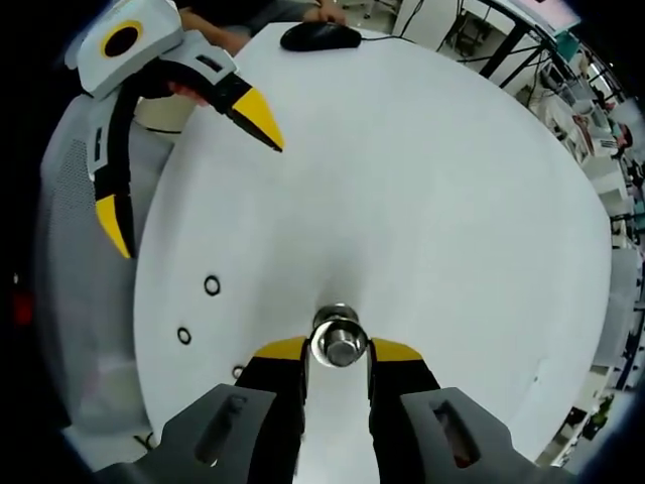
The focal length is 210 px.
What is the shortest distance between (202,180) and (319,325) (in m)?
0.181

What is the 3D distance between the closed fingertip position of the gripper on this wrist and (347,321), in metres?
0.018

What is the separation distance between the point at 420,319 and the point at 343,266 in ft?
0.295

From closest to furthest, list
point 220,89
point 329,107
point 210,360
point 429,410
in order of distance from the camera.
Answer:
point 429,410 < point 220,89 < point 210,360 < point 329,107

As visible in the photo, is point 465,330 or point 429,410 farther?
point 465,330

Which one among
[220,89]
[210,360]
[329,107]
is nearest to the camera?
[220,89]

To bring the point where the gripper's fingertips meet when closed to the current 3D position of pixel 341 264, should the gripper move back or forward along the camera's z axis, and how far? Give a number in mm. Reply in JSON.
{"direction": "forward", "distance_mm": 56}

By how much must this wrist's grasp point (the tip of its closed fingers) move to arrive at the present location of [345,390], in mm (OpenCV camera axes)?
(11, 77, 46)

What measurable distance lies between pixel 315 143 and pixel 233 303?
0.555 feet

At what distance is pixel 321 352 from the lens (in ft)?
0.397

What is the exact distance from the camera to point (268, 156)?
188 mm

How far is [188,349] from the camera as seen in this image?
170 mm

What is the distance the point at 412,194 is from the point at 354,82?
155 mm

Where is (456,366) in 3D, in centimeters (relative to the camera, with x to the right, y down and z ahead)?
(13.8, 13.1, 17.6)

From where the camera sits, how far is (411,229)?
186 millimetres

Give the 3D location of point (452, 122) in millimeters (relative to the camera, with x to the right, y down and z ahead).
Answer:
(151, -154, 199)

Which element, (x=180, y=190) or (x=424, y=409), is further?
(x=180, y=190)

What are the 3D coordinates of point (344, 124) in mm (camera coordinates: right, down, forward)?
(15, -125, 193)

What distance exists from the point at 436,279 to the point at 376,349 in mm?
122

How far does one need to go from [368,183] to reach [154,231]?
0.234 meters

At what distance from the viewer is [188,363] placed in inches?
6.62

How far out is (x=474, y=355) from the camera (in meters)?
0.178

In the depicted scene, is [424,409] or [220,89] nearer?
[424,409]

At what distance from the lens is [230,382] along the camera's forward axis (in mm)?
168

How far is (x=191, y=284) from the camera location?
176 mm

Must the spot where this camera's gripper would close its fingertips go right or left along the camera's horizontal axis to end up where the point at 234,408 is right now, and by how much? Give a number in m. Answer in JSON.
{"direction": "left", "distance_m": 0.032}

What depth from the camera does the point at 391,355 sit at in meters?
0.085
